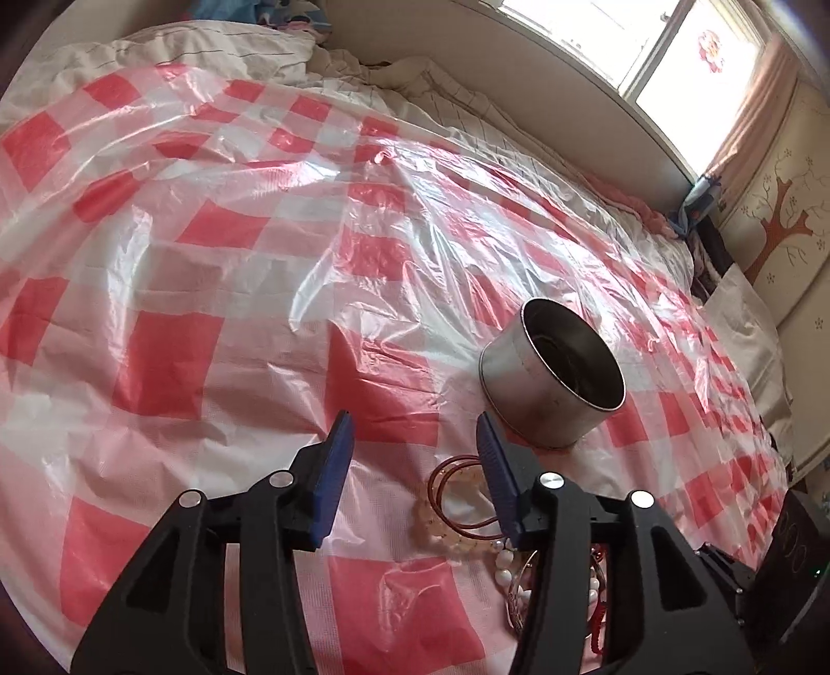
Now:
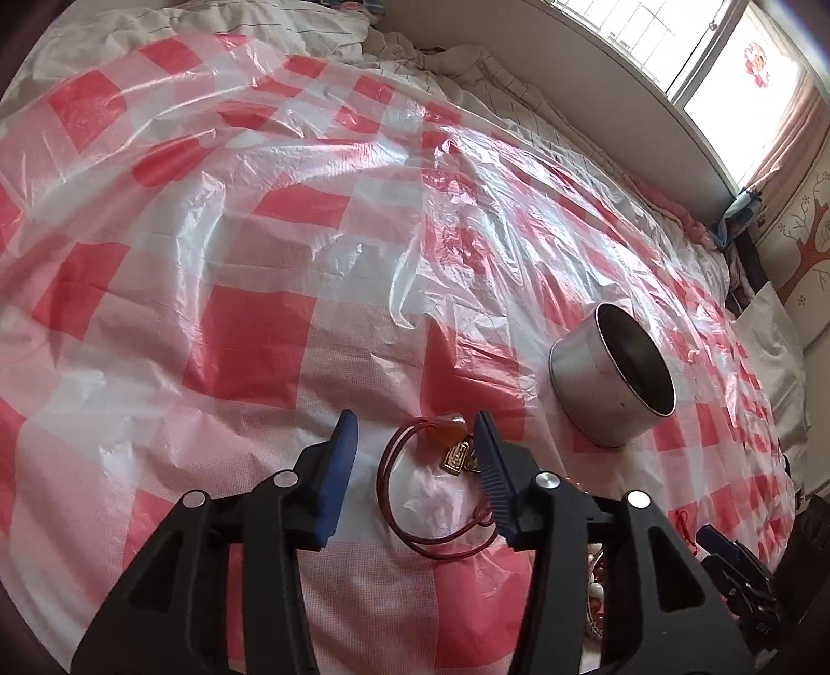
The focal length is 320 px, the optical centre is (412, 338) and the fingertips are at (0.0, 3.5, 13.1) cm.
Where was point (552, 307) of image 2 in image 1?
[484, 308]
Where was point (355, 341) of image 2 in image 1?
[254, 353]
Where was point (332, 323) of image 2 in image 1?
[235, 338]
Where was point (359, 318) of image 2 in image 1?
[259, 331]
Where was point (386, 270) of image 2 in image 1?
[292, 282]
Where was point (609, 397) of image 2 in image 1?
[541, 396]
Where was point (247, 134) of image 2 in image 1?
[177, 164]
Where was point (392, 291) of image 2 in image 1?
[295, 301]
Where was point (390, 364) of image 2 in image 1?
[289, 372]
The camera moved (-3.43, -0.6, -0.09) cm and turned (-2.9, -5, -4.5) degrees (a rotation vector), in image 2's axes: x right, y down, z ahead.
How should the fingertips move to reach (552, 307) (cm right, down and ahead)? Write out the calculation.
Match in image 1: (484, 308)
Lens distortion: too large to triangulate
Depth by eye ≈ 24.3 cm
Right of the camera ≈ 11.4 cm
Down from the camera ≈ -2.5 cm
From the fingertips = (right, down, depth) - fingertips = (11.4, -2.5, 24.3) - (0.0, 3.5, 13.1) = (11.4, -6.0, 11.2) cm
Would closing now pinch that exact spot? no
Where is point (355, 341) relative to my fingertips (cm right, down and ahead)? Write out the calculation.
Match in image 1: (254, 353)
Lens distortion: too large to triangulate
Depth by eye ≈ 13.6 cm
Right of the camera = (x - centre x) · depth / focal length = (355 - 412) · 13.6 / 320 = -2.4 cm
Down from the camera = (y - centre y) · depth / focal length = (341 - 338) · 13.6 / 320 = 0.1 cm
From the fingertips = (right, down, depth) - fingertips = (-2.4, 0.1, 13.6) - (0.0, 3.5, 13.1) = (-2.4, -3.4, 0.5) cm
Would closing now pinch that exact spot? no
